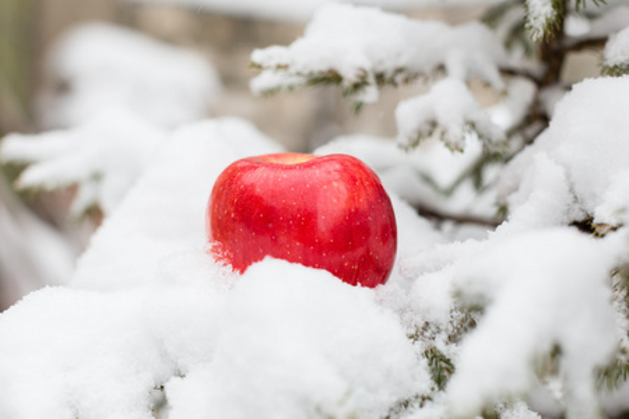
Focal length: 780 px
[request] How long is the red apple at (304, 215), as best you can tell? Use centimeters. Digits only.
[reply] 7.8
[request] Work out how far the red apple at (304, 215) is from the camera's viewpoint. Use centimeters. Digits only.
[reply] 31.8
